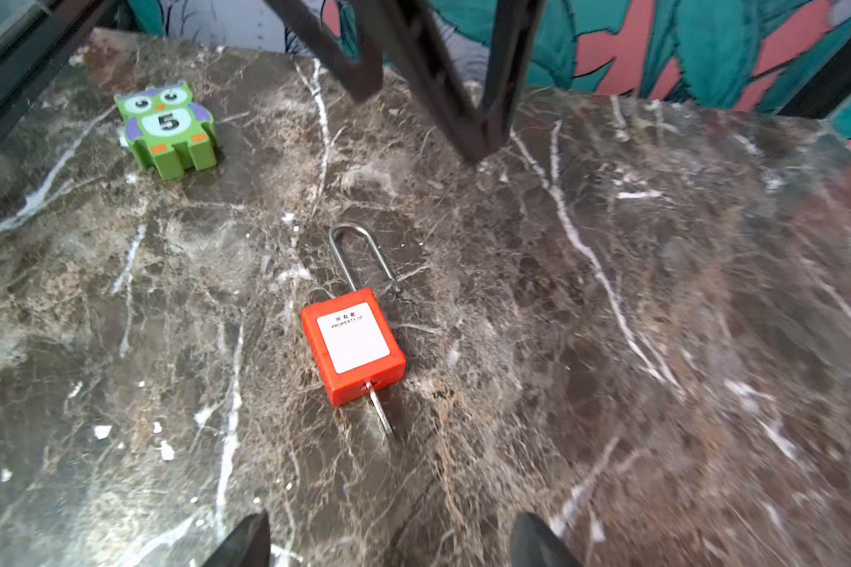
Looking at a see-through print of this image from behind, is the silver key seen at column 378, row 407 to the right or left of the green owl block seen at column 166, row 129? Left
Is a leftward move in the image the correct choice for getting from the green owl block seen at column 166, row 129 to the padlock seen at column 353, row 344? No
